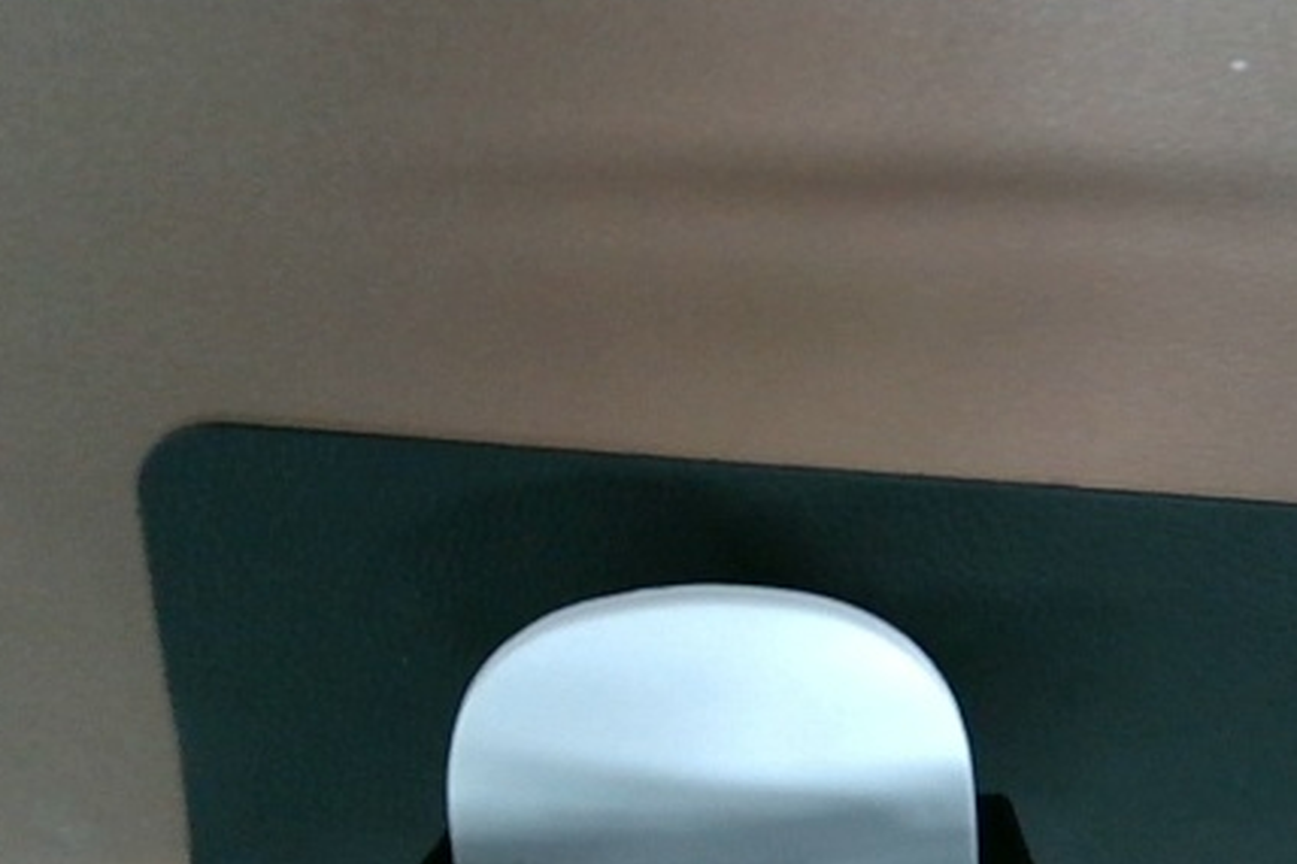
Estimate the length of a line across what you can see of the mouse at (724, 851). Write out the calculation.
True size ≈ 5.8 cm
Opposite edges: (453, 851), (977, 851)
Size in the image = 977 − 453 = 524 px
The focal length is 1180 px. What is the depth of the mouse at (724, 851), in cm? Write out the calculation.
Depth = focal length × true size / size in the image = 1180 × 5.8 / 524 = 13.1 cm
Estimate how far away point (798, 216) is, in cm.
14.0
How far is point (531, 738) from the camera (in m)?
0.126
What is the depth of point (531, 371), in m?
0.146
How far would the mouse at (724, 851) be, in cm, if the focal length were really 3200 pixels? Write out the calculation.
Depth = focal length × true size / size in the image = 3200 × 5.8 / 524 = 35.4 cm
